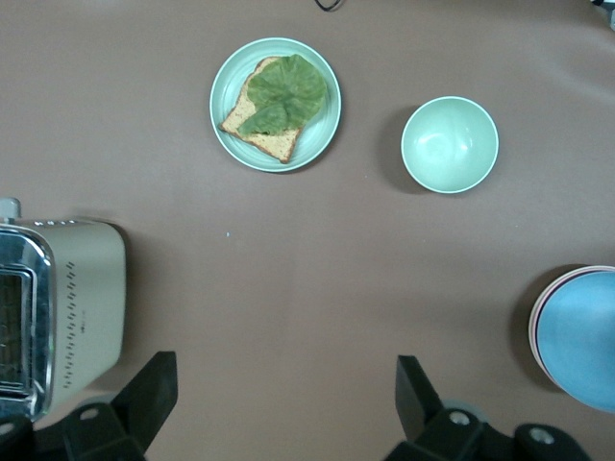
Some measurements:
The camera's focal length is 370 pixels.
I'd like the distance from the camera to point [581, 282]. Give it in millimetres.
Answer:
548 mm from the camera.
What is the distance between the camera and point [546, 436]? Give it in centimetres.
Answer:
About 9 cm.
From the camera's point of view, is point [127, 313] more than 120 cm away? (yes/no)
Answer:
No.
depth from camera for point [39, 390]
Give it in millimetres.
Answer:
About 457 mm.
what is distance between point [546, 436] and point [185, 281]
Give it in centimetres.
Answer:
Around 58 cm.
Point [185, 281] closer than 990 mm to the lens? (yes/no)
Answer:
Yes.
